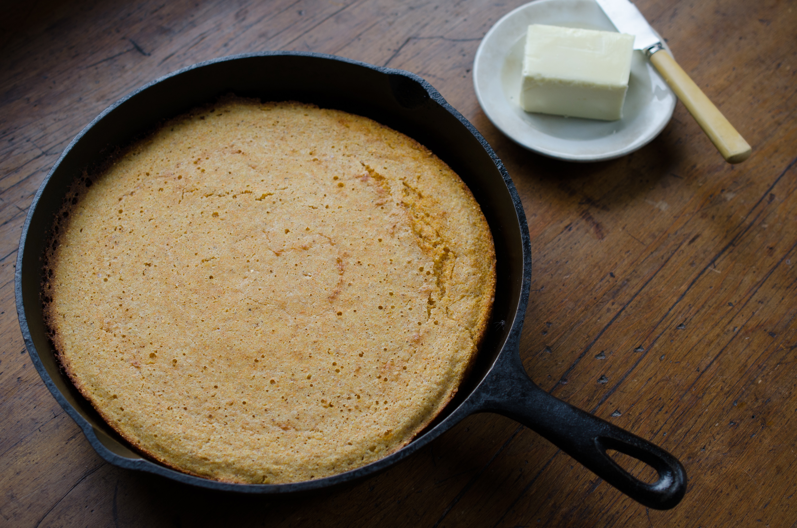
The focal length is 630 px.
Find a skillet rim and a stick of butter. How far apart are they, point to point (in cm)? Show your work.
Skillet rim: pixel (337, 478), depth ≈ 28.8 cm
Stick of butter: pixel (575, 72), depth ≈ 41.2 cm
Difference across the image ≈ 26.7 cm
Depth difference = 41.2 − 28.8 = 12.4 cm
Total distance = √(difference across the image² + depth difference²) = √(26.7² + 12.4²) = 29.4 cm
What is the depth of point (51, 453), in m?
0.36
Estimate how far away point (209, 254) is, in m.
0.36
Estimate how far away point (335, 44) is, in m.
0.46
